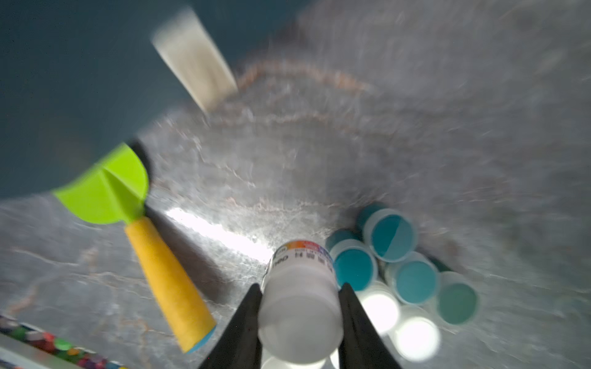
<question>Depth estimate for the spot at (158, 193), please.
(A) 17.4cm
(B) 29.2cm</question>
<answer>(A) 17.4cm</answer>
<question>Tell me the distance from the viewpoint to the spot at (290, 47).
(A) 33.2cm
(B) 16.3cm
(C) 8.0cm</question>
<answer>(B) 16.3cm</answer>
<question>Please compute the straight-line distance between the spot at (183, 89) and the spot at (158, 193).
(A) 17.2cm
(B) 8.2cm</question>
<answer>(B) 8.2cm</answer>
